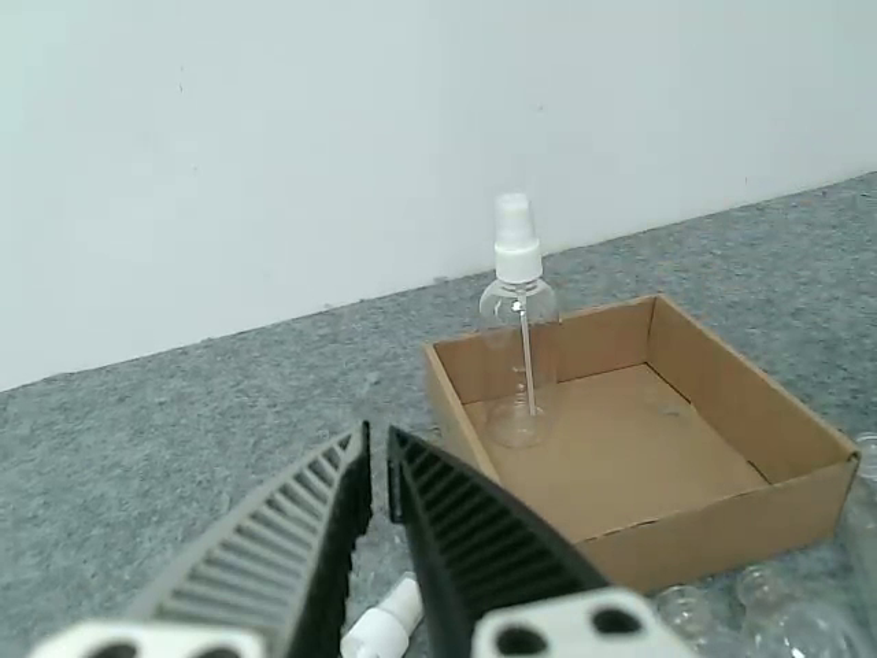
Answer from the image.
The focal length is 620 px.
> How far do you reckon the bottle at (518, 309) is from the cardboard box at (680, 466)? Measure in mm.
127 millimetres
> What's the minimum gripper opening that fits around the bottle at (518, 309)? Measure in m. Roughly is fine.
0.04 metres
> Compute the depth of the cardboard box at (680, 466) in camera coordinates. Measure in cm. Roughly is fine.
34 centimetres
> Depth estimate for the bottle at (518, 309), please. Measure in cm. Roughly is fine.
32 centimetres
